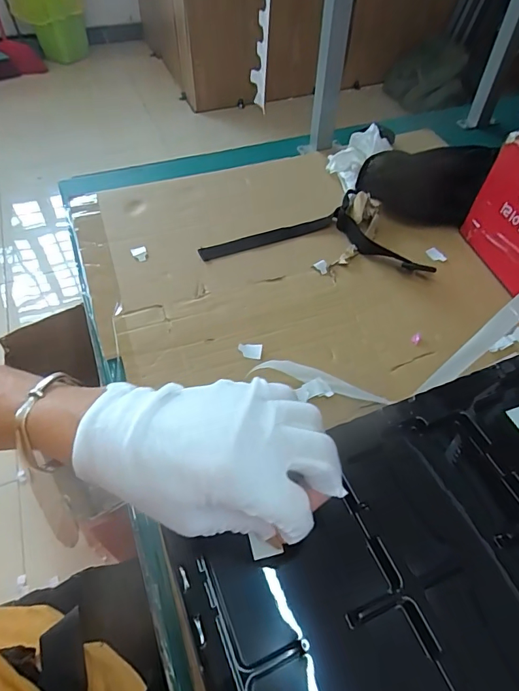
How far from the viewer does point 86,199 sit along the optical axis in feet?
2.042

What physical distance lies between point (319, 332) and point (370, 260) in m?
0.132

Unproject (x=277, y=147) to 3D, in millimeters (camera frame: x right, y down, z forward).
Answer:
(29, -319, 712)

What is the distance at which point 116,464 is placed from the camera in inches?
8.75

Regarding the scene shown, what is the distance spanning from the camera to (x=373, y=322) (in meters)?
0.501

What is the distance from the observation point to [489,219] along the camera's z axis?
0.522 metres

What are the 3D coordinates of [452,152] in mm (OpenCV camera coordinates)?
(279, -280, 639)

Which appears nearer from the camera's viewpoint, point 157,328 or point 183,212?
point 157,328

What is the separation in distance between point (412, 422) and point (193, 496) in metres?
0.163

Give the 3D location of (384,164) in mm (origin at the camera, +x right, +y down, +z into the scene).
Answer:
(177, -258, 626)

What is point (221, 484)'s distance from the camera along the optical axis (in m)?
0.210

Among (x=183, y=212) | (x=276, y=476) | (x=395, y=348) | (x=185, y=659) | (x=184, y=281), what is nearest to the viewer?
(x=276, y=476)

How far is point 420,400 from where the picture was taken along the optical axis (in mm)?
309

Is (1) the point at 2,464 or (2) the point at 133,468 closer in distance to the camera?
(2) the point at 133,468

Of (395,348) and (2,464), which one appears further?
(2,464)

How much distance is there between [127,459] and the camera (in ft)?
0.727

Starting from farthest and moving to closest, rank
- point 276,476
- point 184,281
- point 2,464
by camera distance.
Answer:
1. point 2,464
2. point 184,281
3. point 276,476

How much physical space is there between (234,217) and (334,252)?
0.147 metres

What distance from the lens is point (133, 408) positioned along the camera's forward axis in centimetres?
23.6

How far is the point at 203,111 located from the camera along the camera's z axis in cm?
214.6

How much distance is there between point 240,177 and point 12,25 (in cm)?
234.5

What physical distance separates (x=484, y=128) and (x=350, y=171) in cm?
30.0

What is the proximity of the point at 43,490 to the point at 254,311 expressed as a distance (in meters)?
0.636
